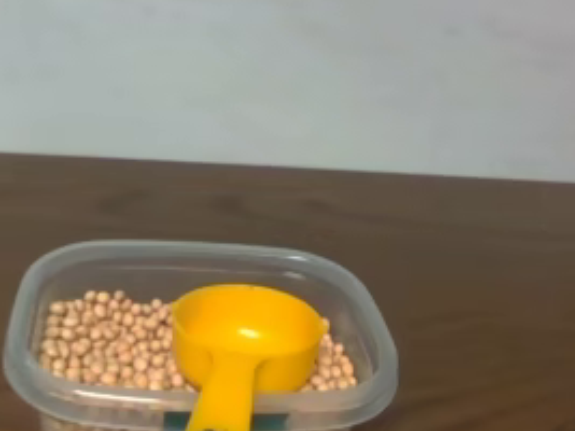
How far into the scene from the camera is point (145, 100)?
58.8cm

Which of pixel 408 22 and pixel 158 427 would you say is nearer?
pixel 158 427

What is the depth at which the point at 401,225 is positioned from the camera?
0.566 meters

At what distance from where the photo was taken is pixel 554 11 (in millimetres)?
631

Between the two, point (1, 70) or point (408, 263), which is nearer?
point (408, 263)

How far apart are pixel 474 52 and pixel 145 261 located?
40.6 cm

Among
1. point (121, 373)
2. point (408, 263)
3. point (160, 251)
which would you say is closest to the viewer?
point (121, 373)

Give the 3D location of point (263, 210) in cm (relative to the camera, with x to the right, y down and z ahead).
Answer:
(-2.0, -0.4, 55.6)

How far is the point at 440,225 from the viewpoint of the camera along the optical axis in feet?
1.885

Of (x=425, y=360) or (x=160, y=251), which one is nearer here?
(x=160, y=251)

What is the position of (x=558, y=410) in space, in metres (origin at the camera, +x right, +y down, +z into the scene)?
(0.143, 0.105, 0.386)

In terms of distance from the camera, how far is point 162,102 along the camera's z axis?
1.943 feet

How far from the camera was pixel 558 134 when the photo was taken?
68.4 centimetres

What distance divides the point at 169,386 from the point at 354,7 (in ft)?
1.331

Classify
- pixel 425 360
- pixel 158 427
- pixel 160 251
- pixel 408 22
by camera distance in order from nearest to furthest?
pixel 158 427 < pixel 160 251 < pixel 425 360 < pixel 408 22

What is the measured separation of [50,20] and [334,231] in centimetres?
27.8

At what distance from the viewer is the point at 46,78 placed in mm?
562

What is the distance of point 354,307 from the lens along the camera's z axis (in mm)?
331

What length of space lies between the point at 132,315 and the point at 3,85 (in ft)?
1.056

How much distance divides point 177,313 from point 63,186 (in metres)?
0.293

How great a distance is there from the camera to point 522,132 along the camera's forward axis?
675mm

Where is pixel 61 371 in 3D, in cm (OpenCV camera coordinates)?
(-9.2, 6.4, 27.3)

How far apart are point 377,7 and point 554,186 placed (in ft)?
0.786
